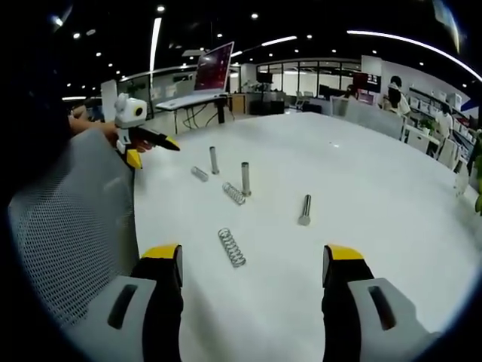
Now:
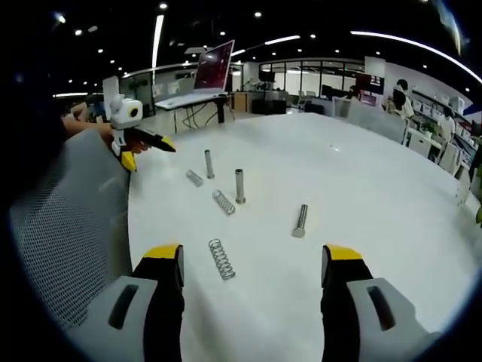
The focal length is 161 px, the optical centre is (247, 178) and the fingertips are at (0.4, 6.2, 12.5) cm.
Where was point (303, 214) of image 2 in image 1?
[307, 203]
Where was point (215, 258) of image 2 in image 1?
[225, 247]
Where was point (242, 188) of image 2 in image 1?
[247, 181]
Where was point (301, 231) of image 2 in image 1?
[306, 219]
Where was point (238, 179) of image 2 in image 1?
[244, 172]
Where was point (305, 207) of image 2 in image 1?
[308, 198]
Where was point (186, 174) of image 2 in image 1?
[191, 171]
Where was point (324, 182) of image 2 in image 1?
[325, 175]
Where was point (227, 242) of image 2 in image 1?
[236, 232]
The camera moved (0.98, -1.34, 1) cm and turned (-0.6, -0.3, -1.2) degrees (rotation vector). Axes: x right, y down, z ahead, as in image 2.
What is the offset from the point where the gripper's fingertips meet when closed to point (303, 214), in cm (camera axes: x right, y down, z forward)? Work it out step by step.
Match in image 1: (307, 203)
Lens distortion: too large to triangulate
Depth by eye ≈ 21.8 cm
Right of the camera ≈ 8.1 cm
Down from the camera ≈ 5.1 cm
Offset = (right, down, depth) − fingertips = (8.1, 5.1, 21.8) − (0.4, 6.2, 12.5) = (7.7, -1.1, 9.3) cm
Between the fingers? no
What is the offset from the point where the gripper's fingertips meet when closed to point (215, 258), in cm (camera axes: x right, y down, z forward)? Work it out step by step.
Match in image 1: (225, 247)
Lens distortion: too large to triangulate
Depth by eye ≈ 17.2 cm
Right of the camera ≈ -3.8 cm
Down from the camera ≈ 9.5 cm
Offset = (right, down, depth) − fingertips = (-3.8, 9.5, 17.2) − (0.4, 6.2, 12.5) = (-4.2, 3.3, 4.7) cm
Between the fingers? no
